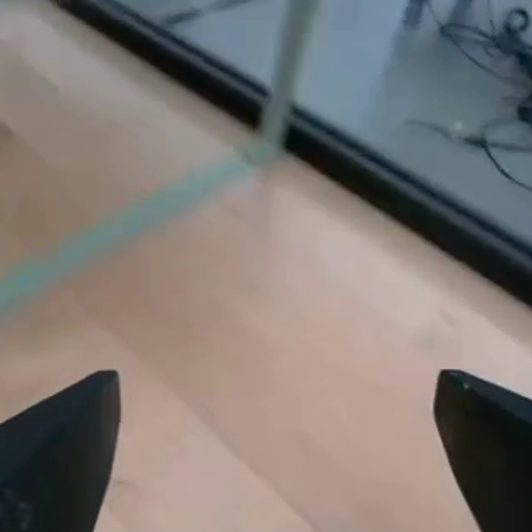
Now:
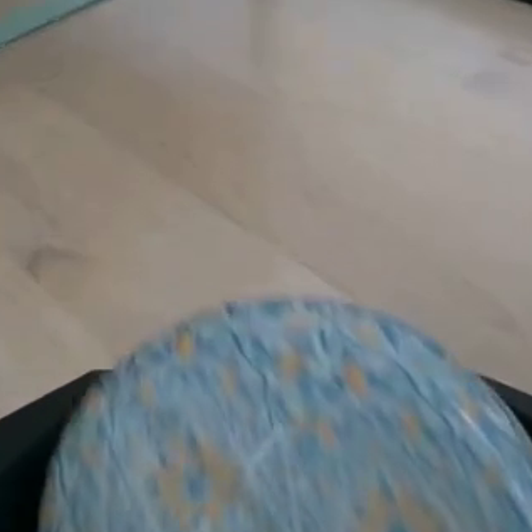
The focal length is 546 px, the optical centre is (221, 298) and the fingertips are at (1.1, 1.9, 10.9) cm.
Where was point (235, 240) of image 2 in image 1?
[245, 480]
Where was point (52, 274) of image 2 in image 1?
[119, 503]
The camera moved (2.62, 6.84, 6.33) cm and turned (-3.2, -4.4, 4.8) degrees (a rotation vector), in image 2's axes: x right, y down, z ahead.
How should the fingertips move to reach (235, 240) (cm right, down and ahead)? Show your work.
Match in image 1: (245, 480)
Lens distortion: small
With the camera's turn undone = (245, 480) rotated by (3.2, 4.4, -4.8) degrees = (300, 444)
Parallax in y = 444 - 240 = 204 px
Pixels from centre = 444 - 298 = 146 px
Depth = (focal length · move down - pixels from centre · move ahead) / parallax = (546 · 6.84 - 146 · 6.33) / 204 = (3734.64 - 924.18) / 204 = 2810.46 / 204 = 13.8 cm
Right of the camera = (x - centre x) · depth / focal length = (235 - 221) · 13.8 / 546 = 0.4 cm
Down from the camera = (y - centre y) · depth / focal length = (240 - 298) · 13.8 / 546 = -1.5 cm
From the fingertips = (right, down, depth) - fingertips = (0.4, -1.5, 13.8) - (1.1, 1.9, 10.9) = (-0.7, -3.4, 2.9) cm
Between the fingers? no
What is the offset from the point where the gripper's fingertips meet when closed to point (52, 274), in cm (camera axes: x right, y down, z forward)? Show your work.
Match in image 1: (119, 503)
Lens distortion: small
With the camera's turn undone = (119, 503) rotated by (3.2, 4.4, -4.8) degrees = (179, 473)
Parallax in y = 473 - 274 = 199 px
Pixels from centre = 473 - 298 = 175 px
Depth = (focal length · move down - pixels from centre · move ahead) / parallax = (546 · 6.84 - 175 · 6.33) / 199 = (3734.64 - 1107.75) / 199 = 2626.89 / 199 = 13.2 cm
Right of the camera = (x - centre x) · depth / focal length = (52 - 221) · 13.2 / 546 = -4.1 cm
Down from the camera = (y - centre y) · depth / focal length = (274 - 298) · 13.2 / 546 = -0.6 cm
From the fingertips = (right, down, depth) - fingertips = (-4.1, -0.6, 13.2) - (1.1, 1.9, 10.9) = (-5.2, -2.5, 2.3) cm
Between the fingers? no
